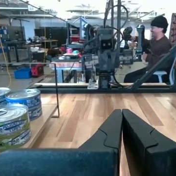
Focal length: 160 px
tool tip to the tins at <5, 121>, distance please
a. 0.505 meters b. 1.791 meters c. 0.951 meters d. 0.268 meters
d.
